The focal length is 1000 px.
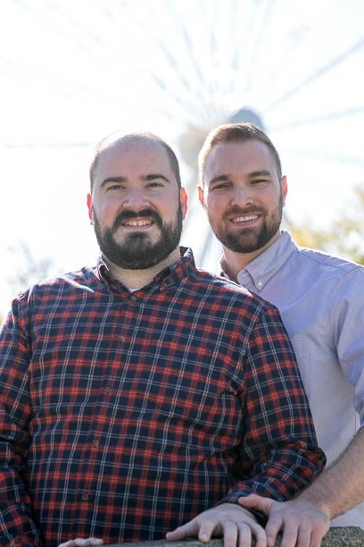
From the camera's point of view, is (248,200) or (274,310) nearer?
(274,310)

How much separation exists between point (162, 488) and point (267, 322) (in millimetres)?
570

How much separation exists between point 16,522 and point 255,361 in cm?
78

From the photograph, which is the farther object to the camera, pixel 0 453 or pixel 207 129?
pixel 207 129

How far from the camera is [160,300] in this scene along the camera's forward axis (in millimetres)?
2942

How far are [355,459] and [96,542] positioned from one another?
30.3 inches

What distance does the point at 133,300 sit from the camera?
296 centimetres

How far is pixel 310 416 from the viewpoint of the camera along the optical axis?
109 inches

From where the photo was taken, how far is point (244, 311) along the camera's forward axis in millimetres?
2890

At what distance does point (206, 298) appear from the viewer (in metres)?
2.92

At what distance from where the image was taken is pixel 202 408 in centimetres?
273

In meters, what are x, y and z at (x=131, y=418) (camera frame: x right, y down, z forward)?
(-0.14, 0.39, 2.71)

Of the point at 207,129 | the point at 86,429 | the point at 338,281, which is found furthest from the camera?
the point at 207,129

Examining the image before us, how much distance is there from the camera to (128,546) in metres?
2.13

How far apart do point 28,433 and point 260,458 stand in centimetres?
68

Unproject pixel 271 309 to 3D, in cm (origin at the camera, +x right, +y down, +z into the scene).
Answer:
(26, 11, 295)

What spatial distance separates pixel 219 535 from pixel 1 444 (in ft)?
2.67

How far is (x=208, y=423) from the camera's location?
2.73 meters

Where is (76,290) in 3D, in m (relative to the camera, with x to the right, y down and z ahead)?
(-0.32, 0.05, 3.04)

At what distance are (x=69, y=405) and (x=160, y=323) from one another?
13.8 inches

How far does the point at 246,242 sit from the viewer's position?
3.55 metres

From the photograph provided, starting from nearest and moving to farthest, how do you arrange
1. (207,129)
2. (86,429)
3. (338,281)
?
(86,429), (338,281), (207,129)

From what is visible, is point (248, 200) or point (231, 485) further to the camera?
point (248, 200)
